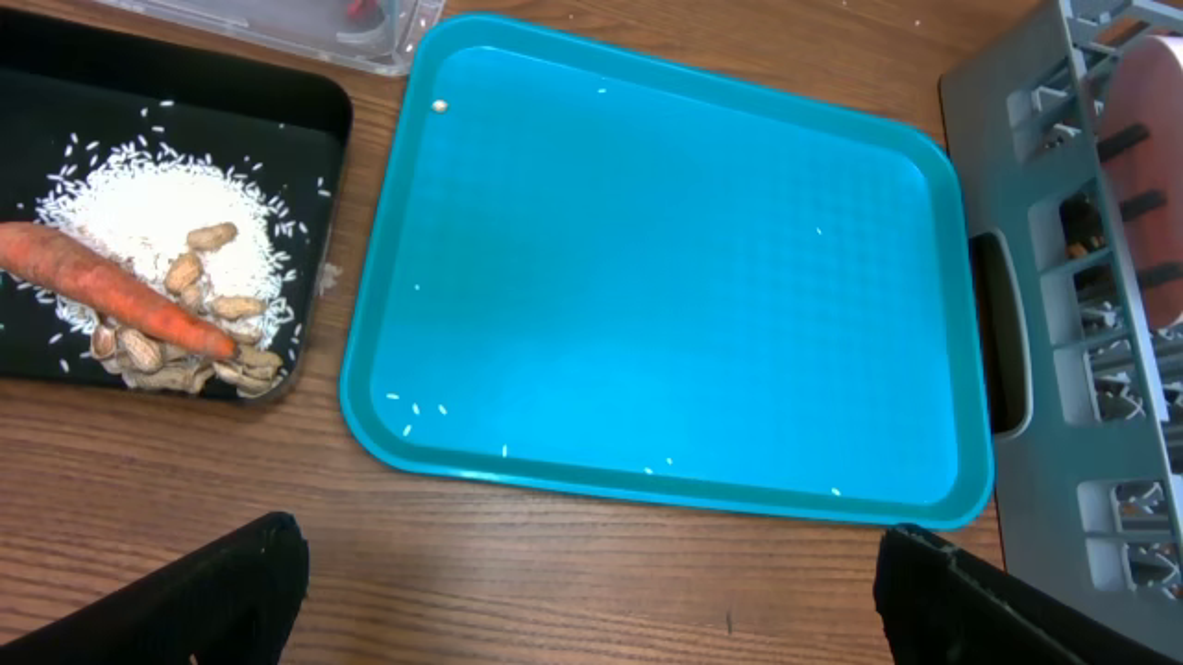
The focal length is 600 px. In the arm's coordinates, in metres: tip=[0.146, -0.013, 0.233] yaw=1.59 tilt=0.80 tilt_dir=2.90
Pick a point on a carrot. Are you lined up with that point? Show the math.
Carrot: pixel (47, 257)
Where the gripper would land if it went straight down: (472, 530)
Offset right in the picture ≈ -0.205 m
Offset up in the picture ≈ 0.118 m
Picture right, in the arm's axes = (cos(yaw), sin(yaw)) = (cos(1.59), sin(1.59)) = (-0.019, 1.000)
Picture up, in the arm's axes = (-sin(yaw), cos(yaw)) = (-1.000, -0.019)
Move = offset right × picture right + offset up × picture up = -0.205 × (-0.019, 1.000) + 0.118 × (-1.000, -0.019) = (-0.114, -0.207) m
New position = tip + move = (0.146, -0.013) + (-0.114, -0.207) = (0.032, -0.220) m
Length of the move = √((-0.114)² + (-0.207)²) = 0.236 m
Lined up (within 0.02 m)? 0.236 ≥ 0.02, so no
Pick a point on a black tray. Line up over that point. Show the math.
Black tray: pixel (261, 111)
Where the gripper would land if it went straight down: (472, 530)
Offset right in the picture ≈ -0.140 m
Offset up in the picture ≈ 0.233 m
Picture right, in the arm's axes = (cos(yaw), sin(yaw)) = (cos(1.59), sin(1.59)) = (-0.019, 1.000)
Picture up, in the arm's axes = (-sin(yaw), cos(yaw)) = (-1.000, -0.019)
Move = offset right × picture right + offset up × picture up = -0.140 × (-0.019, 1.000) + 0.233 × (-1.000, -0.019) = (-0.230, -0.144) m
New position = tip + move = (0.146, -0.013) + (-0.230, -0.144) = (-0.084, -0.157) m
Length of the move = √((-0.230)² + (-0.144)²) = 0.271 m
Lined up before moving (within 0.02 m)? 0.271 ≥ 0.02, so no
